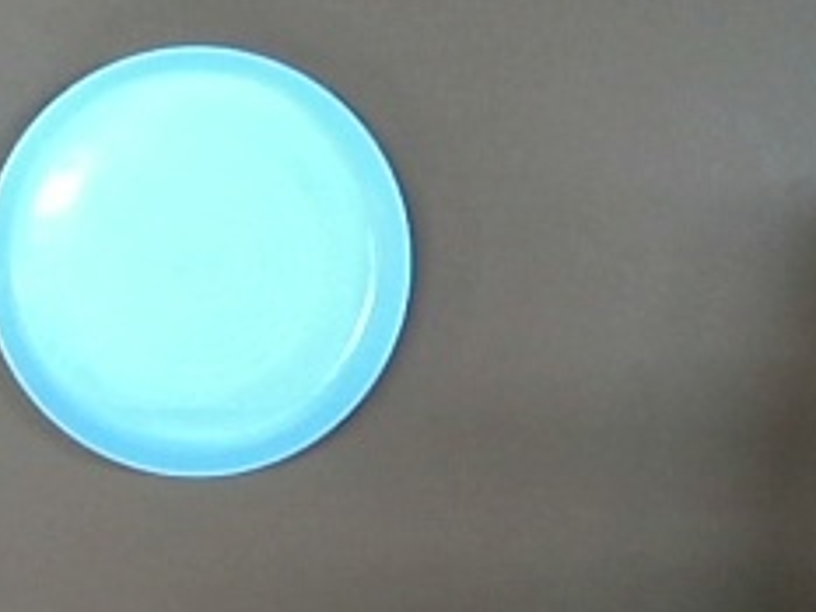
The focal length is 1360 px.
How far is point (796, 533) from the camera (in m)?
0.64
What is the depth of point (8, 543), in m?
0.62
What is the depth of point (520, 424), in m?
0.62
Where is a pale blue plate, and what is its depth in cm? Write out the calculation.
Pixel: (201, 267)
Endpoints: (199, 47), (199, 477)
Size in pixels = 477 − 47 = 430 px
Actual size ≈ 18.7 cm
Depth = focal length × actual size ÷ size in pixels = 1360 × 18.7 ÷ 430 = 59.1 cm
